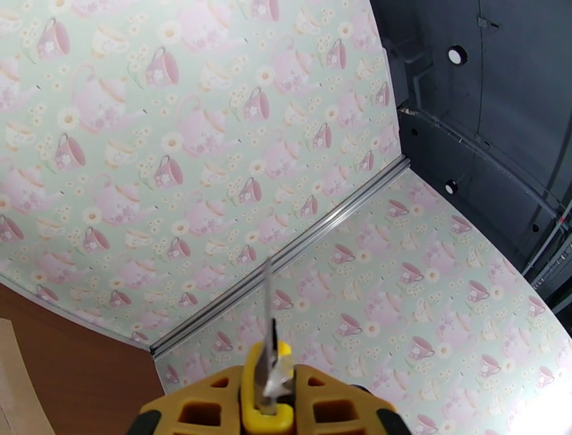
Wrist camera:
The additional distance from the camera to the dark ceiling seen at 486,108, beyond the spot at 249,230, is 1.671 m.
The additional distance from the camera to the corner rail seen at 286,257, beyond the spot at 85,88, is 0.480 m.
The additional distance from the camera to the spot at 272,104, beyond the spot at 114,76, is 0.181 m.
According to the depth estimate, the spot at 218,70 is 0.446 m from the camera.
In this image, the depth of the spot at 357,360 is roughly 0.630 m.
